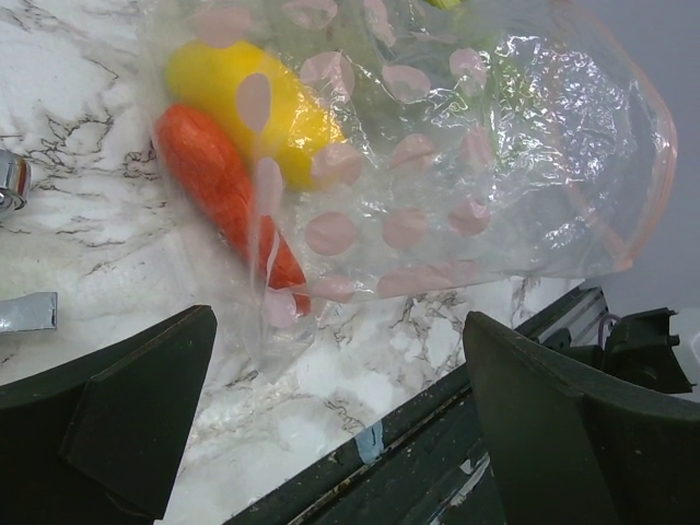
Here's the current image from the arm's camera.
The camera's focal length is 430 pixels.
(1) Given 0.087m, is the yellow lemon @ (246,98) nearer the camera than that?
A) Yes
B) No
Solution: B
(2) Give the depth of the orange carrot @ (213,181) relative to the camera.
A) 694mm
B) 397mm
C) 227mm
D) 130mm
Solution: C
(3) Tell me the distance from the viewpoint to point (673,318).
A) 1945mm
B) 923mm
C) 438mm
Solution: C
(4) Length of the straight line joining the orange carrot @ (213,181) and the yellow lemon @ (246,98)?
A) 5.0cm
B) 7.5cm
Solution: A
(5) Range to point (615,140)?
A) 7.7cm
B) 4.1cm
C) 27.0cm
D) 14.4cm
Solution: C
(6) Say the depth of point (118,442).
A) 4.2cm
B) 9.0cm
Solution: B
